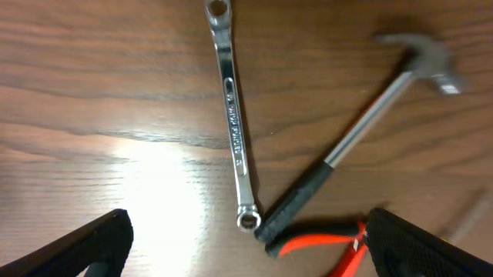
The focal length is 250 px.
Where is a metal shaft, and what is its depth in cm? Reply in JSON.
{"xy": [399, 85], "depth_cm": 16.3}
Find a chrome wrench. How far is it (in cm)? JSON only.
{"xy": [245, 222], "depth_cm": 19.4}
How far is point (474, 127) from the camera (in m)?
0.18
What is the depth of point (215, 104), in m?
0.16
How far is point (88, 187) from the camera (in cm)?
17.9
